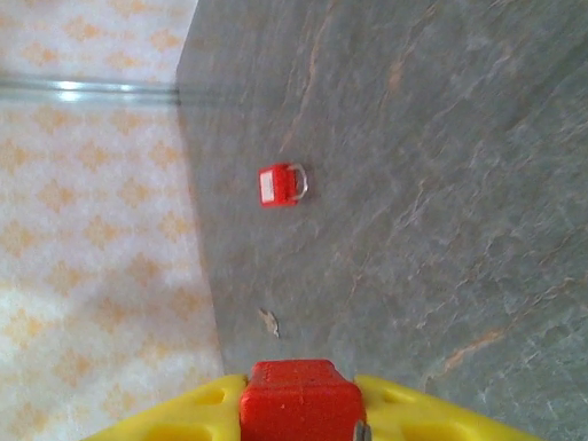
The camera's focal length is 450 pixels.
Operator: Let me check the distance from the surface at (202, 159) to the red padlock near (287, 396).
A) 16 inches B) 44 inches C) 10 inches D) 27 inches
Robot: D
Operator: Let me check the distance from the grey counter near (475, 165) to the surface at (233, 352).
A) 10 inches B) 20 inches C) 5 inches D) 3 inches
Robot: B
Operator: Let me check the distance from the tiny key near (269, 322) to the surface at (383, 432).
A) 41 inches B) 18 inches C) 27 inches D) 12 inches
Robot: B
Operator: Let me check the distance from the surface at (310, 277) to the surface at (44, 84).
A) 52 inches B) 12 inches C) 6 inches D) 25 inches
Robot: D
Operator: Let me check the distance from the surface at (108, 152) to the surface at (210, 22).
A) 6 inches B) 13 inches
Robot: B
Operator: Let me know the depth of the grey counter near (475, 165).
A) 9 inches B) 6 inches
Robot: A
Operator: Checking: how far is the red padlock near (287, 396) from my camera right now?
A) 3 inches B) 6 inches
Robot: A
